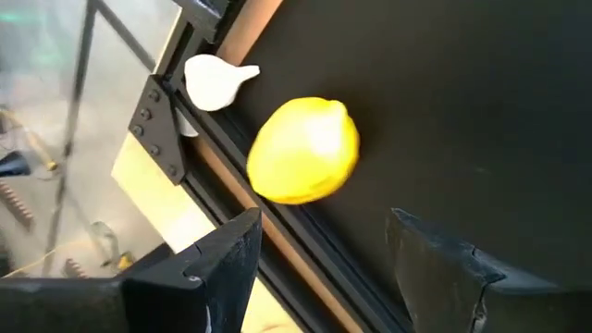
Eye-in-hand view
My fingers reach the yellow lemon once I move 8mm left, 12mm up and 42mm forward.
